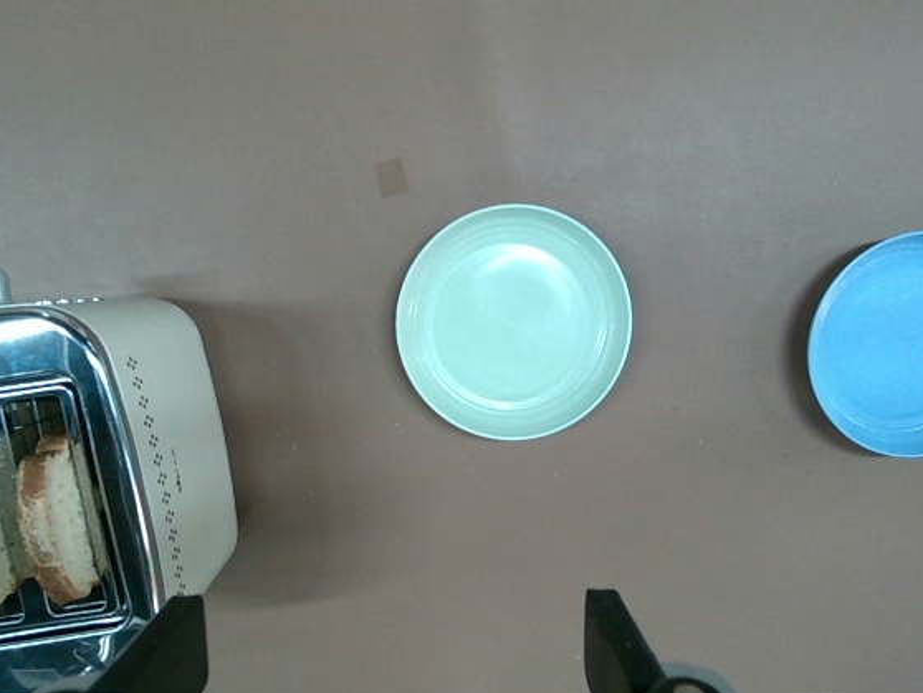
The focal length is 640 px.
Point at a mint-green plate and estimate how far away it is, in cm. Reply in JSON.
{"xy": [513, 321], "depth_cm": 55.7}
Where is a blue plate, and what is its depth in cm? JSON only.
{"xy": [899, 346], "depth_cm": 56.8}
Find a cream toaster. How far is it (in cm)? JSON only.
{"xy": [172, 440], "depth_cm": 45.1}
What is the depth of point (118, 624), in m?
0.405
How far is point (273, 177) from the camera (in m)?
0.542
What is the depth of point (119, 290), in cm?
55.3
